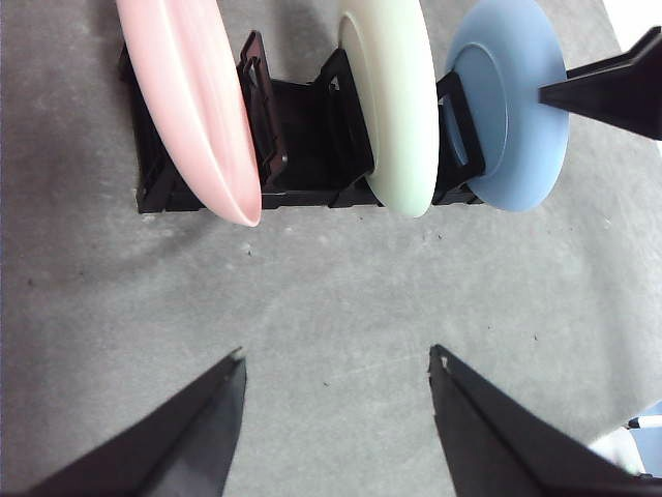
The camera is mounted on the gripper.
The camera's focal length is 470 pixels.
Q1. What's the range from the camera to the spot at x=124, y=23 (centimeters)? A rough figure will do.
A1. 20

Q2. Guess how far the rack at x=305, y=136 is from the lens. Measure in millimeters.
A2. 418

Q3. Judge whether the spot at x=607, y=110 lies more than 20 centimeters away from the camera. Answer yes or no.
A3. Yes.

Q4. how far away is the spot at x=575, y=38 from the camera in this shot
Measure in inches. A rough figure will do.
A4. 32

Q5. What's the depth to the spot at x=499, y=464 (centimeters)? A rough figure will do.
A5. 8

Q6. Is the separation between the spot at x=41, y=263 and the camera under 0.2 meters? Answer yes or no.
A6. No.

